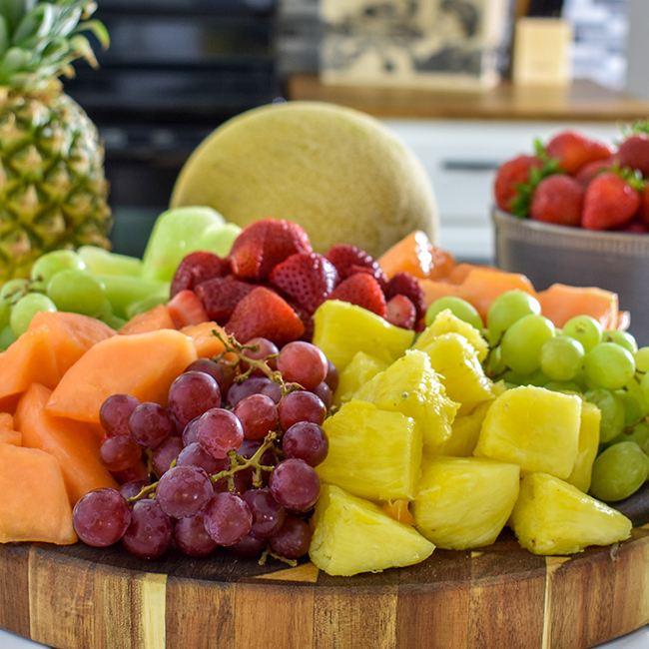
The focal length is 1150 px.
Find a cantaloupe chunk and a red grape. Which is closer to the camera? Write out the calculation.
Cantaloupe chunk: pixel (122, 371), depth ≈ 41.9 cm
Red grape: pixel (101, 517), depth ≈ 37.7 cm
Compare the depths: 37.7 < 41.9
Closer to the camera: red grape
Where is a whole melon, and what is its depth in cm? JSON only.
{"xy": [313, 175], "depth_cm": 70.6}
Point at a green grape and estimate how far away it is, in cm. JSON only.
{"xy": [525, 342], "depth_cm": 44.6}
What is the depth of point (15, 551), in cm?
38.6
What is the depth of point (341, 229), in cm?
69.4
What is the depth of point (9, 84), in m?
0.65
